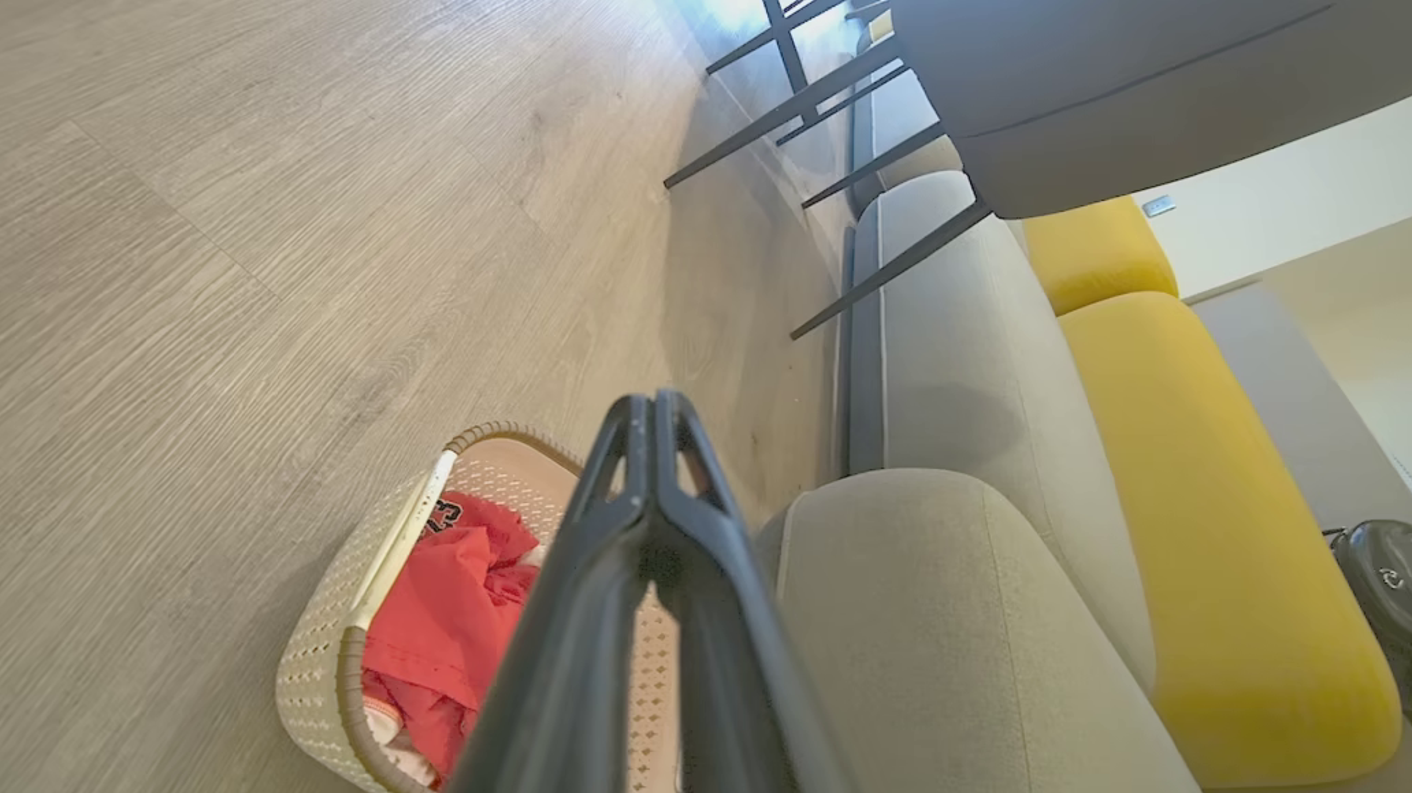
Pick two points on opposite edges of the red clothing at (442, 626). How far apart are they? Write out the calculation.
True span ≈ 16.1 cm
Edge pixels: (402, 721), (495, 503)
Apparent span = √((495 − 402)² + (721 − 503)²) = 237 px
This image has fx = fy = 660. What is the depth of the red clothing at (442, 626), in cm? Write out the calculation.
Depth = focal length × true span / apparent span = 660 × 16.1 / 237 = 44.8 cm
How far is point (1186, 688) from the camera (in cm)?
121.8
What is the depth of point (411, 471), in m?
0.568
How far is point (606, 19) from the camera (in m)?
1.191
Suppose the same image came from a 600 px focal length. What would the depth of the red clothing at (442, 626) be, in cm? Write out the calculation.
Depth = focal length × true span / apparent span = 600 × 16.1 / 237 = 40.8 cm
